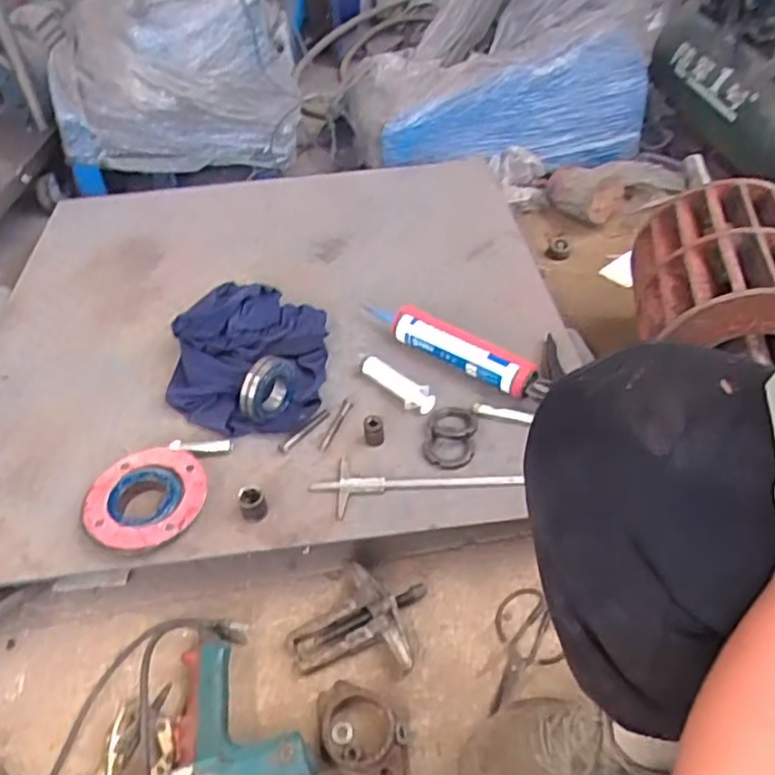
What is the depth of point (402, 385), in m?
0.997
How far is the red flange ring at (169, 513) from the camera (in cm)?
86.1
